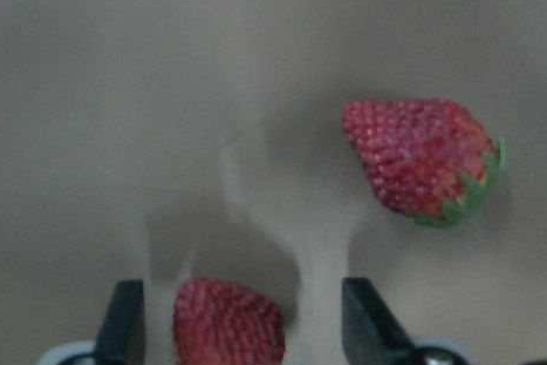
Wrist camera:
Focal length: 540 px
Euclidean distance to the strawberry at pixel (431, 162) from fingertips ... 7.2 cm
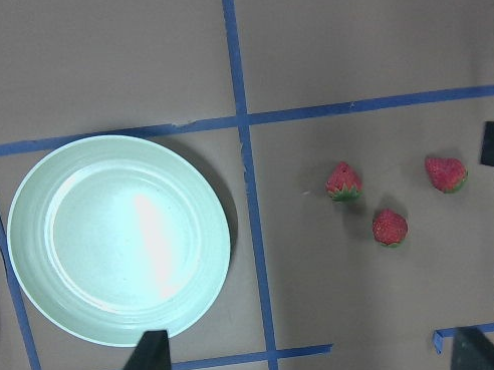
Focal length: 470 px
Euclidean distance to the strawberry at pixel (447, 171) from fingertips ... 30.4 cm
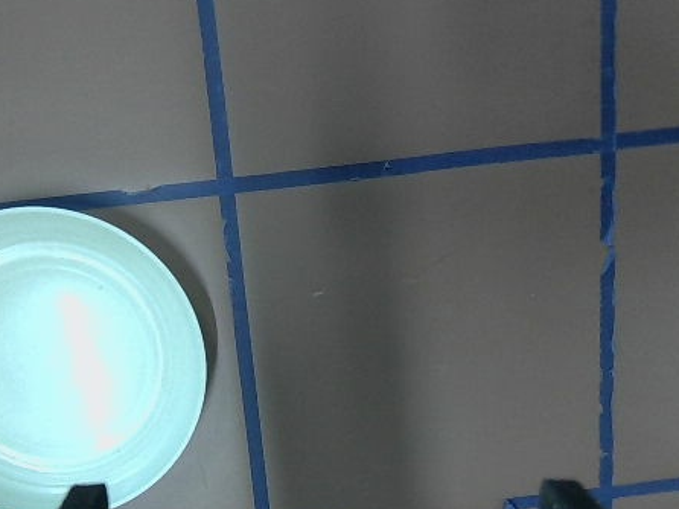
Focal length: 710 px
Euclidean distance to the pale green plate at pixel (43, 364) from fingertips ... 33.3 cm
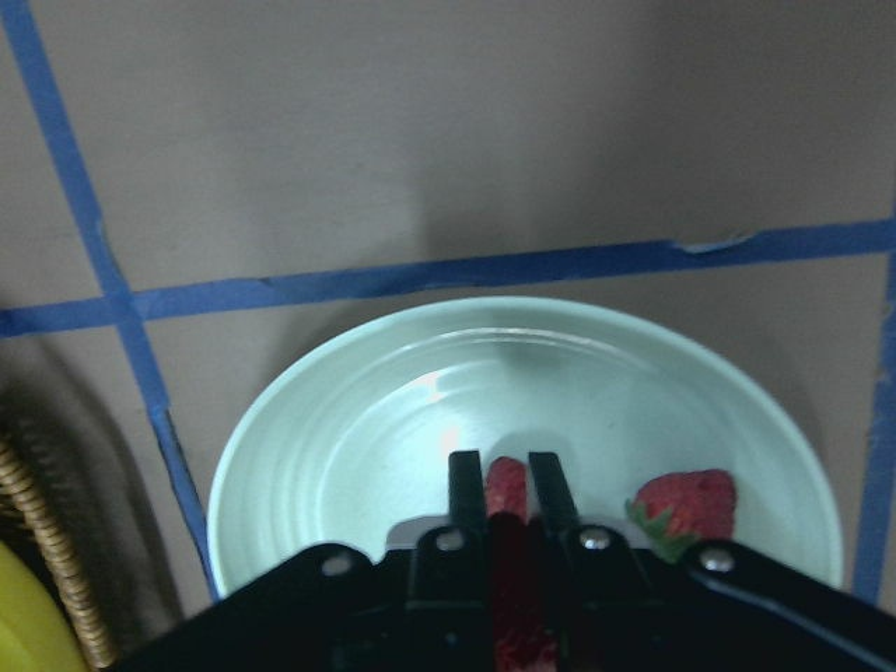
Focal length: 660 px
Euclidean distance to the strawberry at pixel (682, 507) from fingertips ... 6.3 cm
